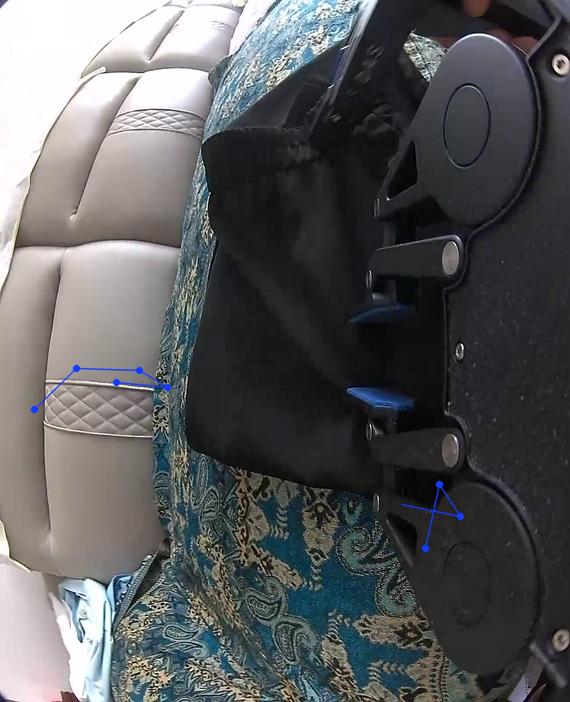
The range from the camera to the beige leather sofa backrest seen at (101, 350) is 52.6 cm.
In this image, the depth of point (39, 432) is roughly 49.5 cm.
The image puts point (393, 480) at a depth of 8.5 cm.
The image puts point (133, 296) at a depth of 56.7 cm.
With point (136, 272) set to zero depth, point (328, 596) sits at -40.8 cm.
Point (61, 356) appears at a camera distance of 51.2 cm.
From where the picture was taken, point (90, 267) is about 55.9 cm away.
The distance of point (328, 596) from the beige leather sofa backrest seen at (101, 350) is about 52.3 cm.
